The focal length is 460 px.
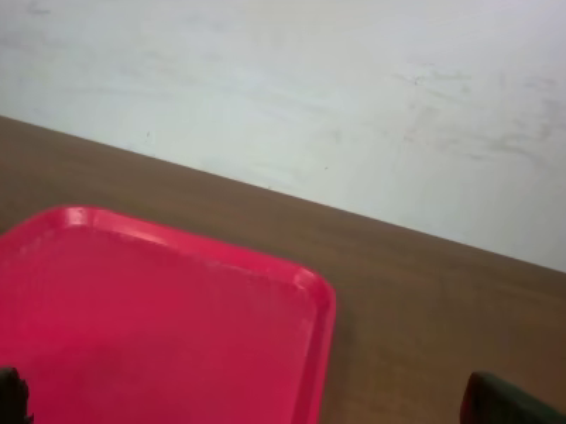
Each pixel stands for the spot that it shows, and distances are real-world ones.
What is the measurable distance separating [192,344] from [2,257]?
191 mm

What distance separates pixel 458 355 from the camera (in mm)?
409

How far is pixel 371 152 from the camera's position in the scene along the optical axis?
0.604m

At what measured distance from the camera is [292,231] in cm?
55.7

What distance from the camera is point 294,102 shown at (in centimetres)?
60.2

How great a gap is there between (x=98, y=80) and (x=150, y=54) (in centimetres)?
9.8

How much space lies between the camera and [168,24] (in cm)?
60.2

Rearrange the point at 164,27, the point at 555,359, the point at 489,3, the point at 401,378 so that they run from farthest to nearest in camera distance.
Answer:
1. the point at 164,27
2. the point at 489,3
3. the point at 555,359
4. the point at 401,378

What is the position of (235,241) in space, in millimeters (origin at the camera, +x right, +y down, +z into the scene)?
(-54, 33, 508)

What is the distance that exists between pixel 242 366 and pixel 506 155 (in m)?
0.416

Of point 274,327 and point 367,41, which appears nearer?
point 274,327

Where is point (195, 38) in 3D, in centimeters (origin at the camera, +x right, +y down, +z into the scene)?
(-11.6, -22.9, 60.1)

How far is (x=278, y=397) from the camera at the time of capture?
32.0 cm

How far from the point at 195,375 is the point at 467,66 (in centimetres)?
44.9

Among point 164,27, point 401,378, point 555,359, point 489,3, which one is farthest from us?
point 164,27

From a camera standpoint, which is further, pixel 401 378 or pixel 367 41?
pixel 367 41

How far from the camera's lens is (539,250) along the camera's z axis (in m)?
0.602

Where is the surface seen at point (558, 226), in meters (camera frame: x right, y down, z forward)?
(0.333, 0.018, 0.586)

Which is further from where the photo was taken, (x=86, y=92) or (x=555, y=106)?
(x=86, y=92)

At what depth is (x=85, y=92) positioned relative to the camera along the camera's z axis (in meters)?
0.668

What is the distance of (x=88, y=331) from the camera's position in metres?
0.334

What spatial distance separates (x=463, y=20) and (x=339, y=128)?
180mm

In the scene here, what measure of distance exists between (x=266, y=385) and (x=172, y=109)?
0.444 m
